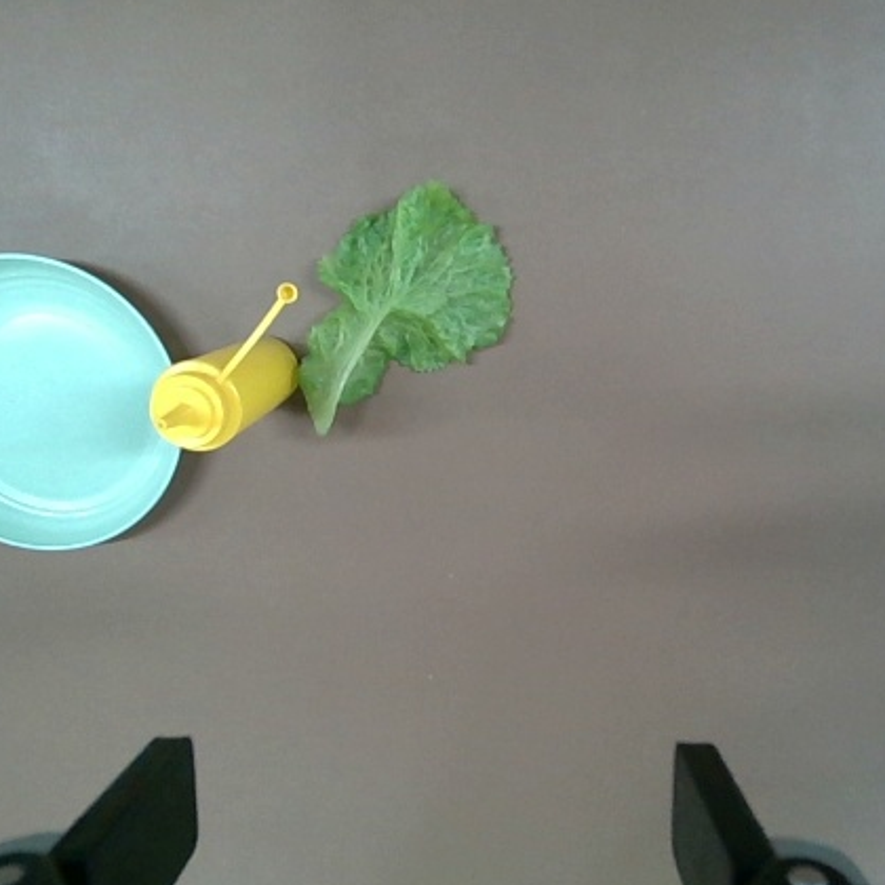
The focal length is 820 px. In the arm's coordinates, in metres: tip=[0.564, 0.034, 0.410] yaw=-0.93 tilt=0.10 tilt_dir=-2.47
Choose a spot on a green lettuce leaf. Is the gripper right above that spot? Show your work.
Green lettuce leaf: at (418, 296)
Where the gripper would land: (472, 421)
Gap right in the picture ≈ -0.033 m
Gap up in the picture ≈ 0.086 m
Picture right, in the arm's axes = (cos(yaw), sin(yaw)) = (cos(-0.93), sin(-0.93)) = (0.598, -0.802)
Picture up, in the arm's axes = (-sin(yaw), cos(yaw)) = (0.802, 0.598)
Move = gap right * picture right + gap up * picture up = -0.033 * (0.598, -0.802) + 0.086 * (0.802, 0.598) = (0.049, 0.078) m
Target = tip + move = (0.564, 0.034) + (0.049, 0.078) = (0.613, 0.112) m
Distance to move = sqrt(0.049^2 + 0.078^2) = 0.092 m
Lined up (within 0.02 m)? 0.092 >= 0.02, so no
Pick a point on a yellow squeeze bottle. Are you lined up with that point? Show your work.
Yellow squeeze bottle: at (222, 397)
Where the gripper would land: (472, 421)
Gap right in the picture ≈ -0.125 m
Gap up in the picture ≈ 0.038 m
Picture right, in the arm's axes = (cos(yaw), sin(yaw)) = (cos(-0.93), sin(-0.93)) = (0.598, -0.802)
Picture up, in the arm's axes = (-sin(yaw), cos(yaw)) = (0.802, 0.598)
Move = gap right * picture right + gap up * picture up = -0.125 * (0.598, -0.802) + 0.038 * (0.802, 0.598) = (-0.044, 0.123) m
Target = tip + move = (0.564, 0.034) + (-0.044, 0.123) = (0.520, 0.157) m
Distance to move = sqrt((-0.044)^2 + 0.123^2) = 0.131 m
Lined up (within 0.02 m)? 0.131 >= 0.02, so no
